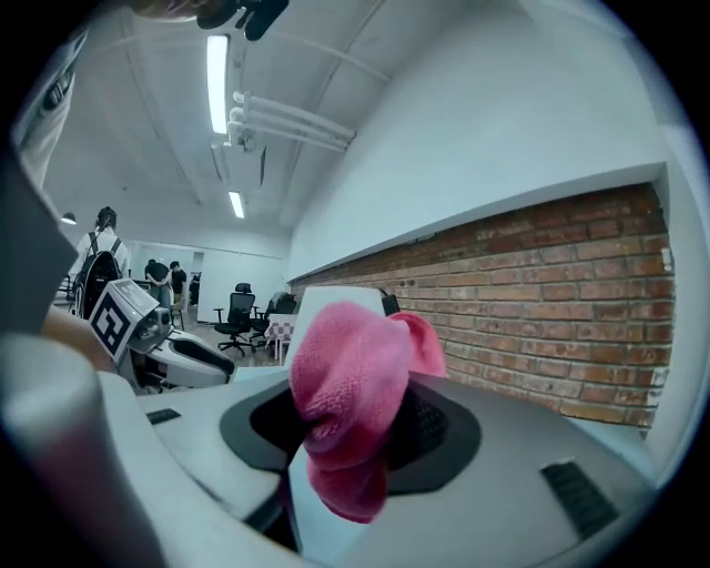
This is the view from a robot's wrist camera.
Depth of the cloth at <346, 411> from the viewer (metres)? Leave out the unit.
0.062

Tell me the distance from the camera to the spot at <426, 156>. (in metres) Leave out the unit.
0.647

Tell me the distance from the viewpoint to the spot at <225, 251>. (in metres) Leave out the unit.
3.630

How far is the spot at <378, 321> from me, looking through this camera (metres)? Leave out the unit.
0.087

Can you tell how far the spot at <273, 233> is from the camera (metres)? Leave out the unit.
4.210

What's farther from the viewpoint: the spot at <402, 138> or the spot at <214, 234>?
spot at <214, 234>

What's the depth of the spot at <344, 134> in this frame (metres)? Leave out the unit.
1.347

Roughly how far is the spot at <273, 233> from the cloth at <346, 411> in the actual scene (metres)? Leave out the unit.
4.882

